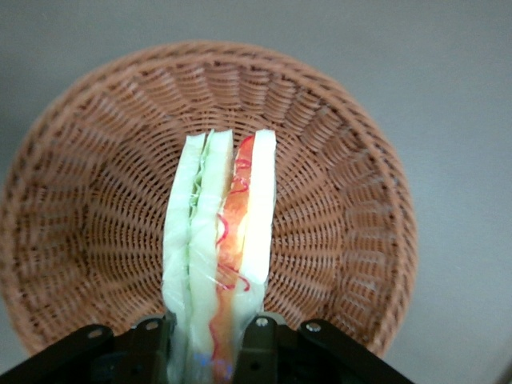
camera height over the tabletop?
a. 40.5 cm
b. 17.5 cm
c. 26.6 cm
c
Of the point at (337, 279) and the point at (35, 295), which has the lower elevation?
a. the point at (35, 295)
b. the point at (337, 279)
b
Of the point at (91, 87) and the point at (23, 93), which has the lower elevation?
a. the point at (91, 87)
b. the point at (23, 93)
b
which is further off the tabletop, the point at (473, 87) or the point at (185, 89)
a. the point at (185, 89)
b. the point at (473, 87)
a
